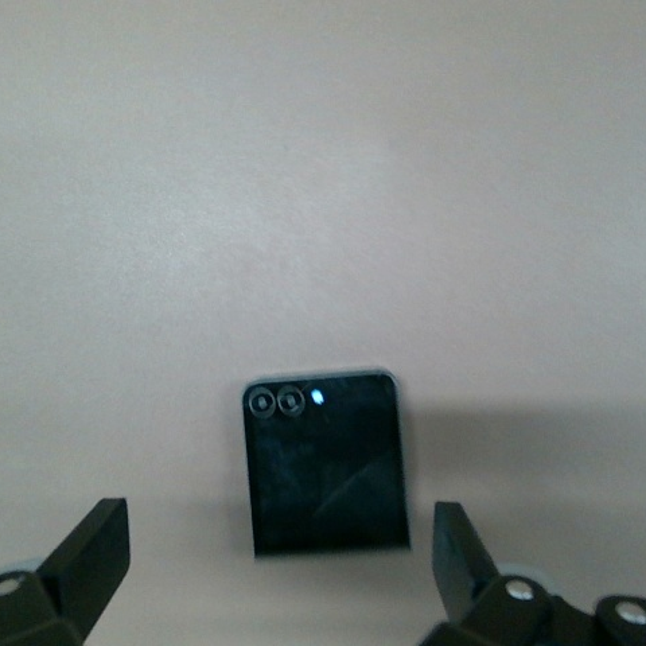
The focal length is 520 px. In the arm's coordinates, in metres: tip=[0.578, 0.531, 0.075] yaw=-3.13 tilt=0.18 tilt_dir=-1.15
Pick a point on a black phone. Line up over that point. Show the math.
Black phone: at (326, 462)
Spot straight below the gripper: (306, 463)
Gap right in the image ≈ 0.009 m
Gap up in the image ≈ 0.001 m
Image right, in the arm's axes = (cos(yaw), sin(yaw)) = (cos(-3.13), sin(-3.13)) = (-1.000, -0.012)
Image up, in the arm's axes = (-sin(yaw), cos(yaw)) = (0.012, -1.000)
Move = gap right · image right + gap up · image up = 0.009 · (-1.000, -0.012) + 0.001 · (0.012, -1.000) = (-0.009, -0.001) m
New position = tip + move = (0.578, 0.531) + (-0.009, -0.001) = (0.569, 0.530) m
Length of the move = √((-0.009)² + (-0.001)²) = 0.009 m
Lined up to begin with (within 0.02 m)? 0.009 < 0.02, so yes
